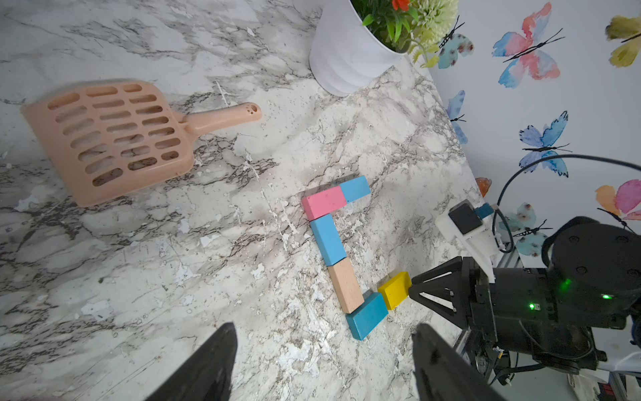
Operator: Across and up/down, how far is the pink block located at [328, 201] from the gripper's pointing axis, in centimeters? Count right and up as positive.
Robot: (0.7, -4.6)
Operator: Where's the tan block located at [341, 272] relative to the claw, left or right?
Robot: right
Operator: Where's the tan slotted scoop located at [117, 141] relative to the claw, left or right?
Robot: left
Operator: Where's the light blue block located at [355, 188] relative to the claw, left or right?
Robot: right
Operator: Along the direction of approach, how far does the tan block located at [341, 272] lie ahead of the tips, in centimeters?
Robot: 15.8
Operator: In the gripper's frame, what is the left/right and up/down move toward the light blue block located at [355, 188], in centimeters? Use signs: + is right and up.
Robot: (4.8, -4.5)
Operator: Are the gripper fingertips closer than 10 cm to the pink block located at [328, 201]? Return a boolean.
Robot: False
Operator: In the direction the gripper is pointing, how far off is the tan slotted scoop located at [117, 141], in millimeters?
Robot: 129
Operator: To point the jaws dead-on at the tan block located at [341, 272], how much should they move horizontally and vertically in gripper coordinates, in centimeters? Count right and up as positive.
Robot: (2.3, -11.5)
